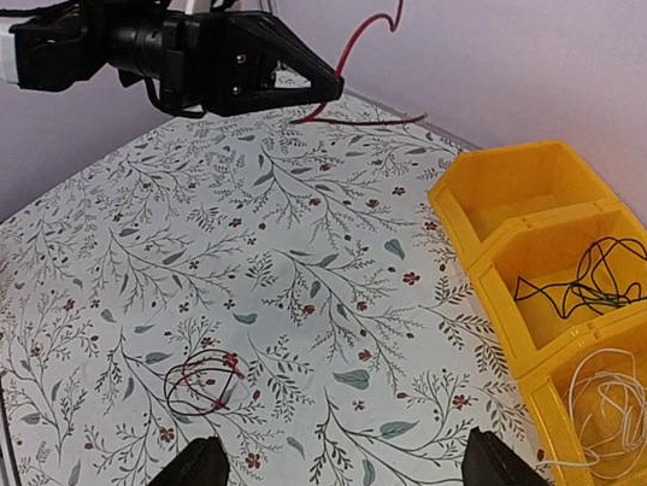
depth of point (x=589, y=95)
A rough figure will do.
39 centimeters

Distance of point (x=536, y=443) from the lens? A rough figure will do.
28 centimeters

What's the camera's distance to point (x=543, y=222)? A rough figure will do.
34 centimeters

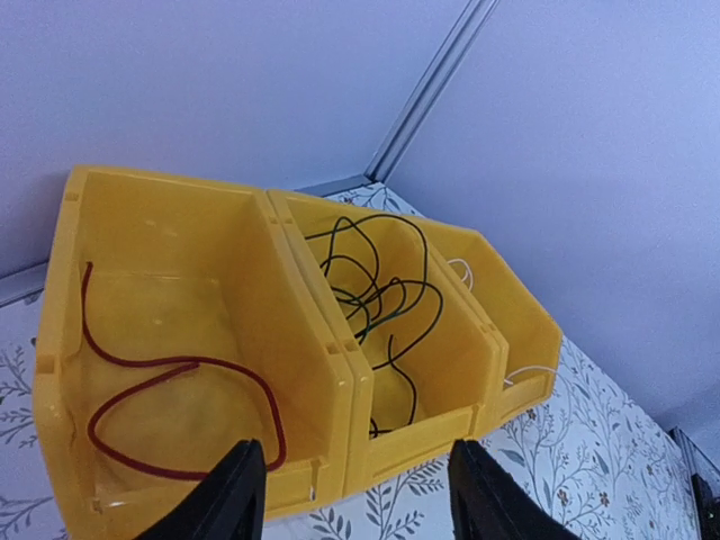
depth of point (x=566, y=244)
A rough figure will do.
53 centimeters

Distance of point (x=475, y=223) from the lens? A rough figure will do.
59 centimeters

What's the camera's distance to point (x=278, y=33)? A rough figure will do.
26 centimeters

